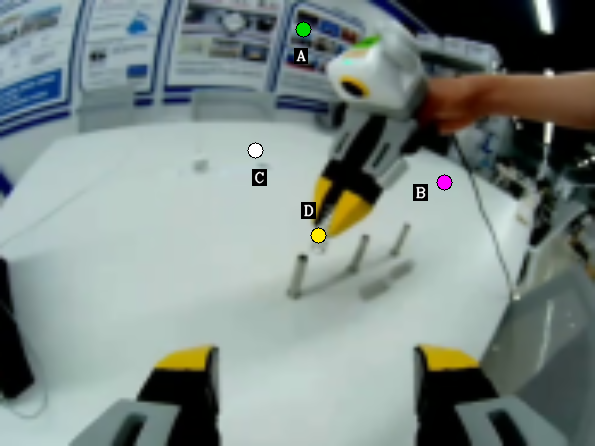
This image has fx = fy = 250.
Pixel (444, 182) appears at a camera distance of 97 cm.
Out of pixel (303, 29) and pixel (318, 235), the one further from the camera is pixel (303, 29).
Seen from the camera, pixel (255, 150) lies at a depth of 73 cm.
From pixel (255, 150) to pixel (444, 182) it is 81 cm.
